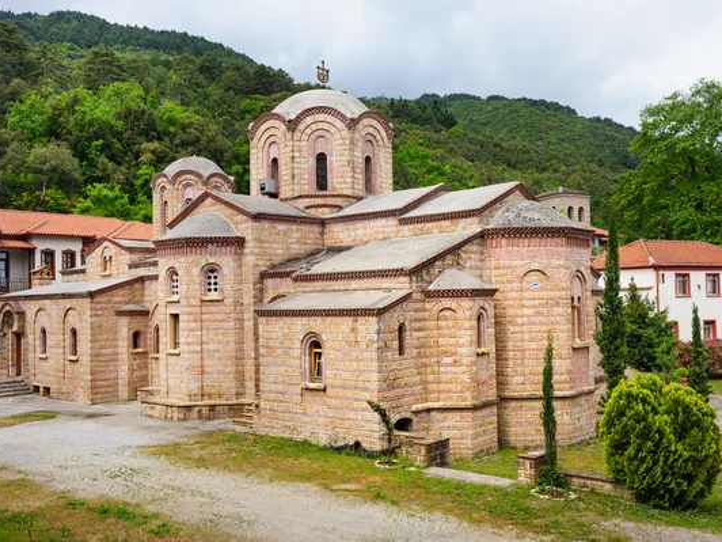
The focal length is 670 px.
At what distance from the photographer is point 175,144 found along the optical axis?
185ft

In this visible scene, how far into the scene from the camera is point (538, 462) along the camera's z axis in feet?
42.8

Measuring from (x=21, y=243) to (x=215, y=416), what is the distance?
19983 mm

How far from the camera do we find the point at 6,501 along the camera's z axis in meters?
11.8

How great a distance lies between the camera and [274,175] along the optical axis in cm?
2470

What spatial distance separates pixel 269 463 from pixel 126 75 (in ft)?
210

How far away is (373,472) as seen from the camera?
1399cm

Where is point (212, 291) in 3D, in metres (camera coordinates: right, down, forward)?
(-4.58, 0.63, 20.51)

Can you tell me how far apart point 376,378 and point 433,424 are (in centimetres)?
217

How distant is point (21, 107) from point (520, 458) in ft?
170

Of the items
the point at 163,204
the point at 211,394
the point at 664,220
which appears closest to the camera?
the point at 211,394

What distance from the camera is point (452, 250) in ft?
56.7

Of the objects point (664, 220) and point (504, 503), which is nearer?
point (504, 503)

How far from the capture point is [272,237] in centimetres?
2099

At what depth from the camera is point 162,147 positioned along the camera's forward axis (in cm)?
5509

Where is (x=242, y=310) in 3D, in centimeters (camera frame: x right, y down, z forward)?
(-366, 121, 2052)

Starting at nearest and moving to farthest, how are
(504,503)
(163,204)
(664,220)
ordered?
1. (504,503)
2. (163,204)
3. (664,220)

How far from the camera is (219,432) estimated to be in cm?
1802

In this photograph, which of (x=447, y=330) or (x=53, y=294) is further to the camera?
(x=53, y=294)

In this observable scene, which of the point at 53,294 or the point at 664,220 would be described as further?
the point at 664,220

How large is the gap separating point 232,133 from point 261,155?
41658 millimetres

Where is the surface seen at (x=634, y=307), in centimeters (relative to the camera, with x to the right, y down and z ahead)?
(1106, 148, 2696)

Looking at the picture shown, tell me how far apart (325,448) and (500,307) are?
589 cm
